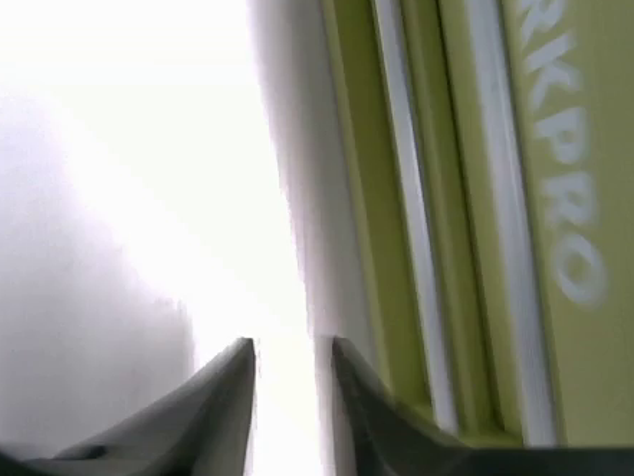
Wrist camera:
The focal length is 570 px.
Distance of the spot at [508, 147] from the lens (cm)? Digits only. 16.6
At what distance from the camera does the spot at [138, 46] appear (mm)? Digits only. 275
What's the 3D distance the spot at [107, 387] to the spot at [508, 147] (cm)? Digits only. 20.4
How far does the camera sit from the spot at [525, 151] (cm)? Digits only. 15.9
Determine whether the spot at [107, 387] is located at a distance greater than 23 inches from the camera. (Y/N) N
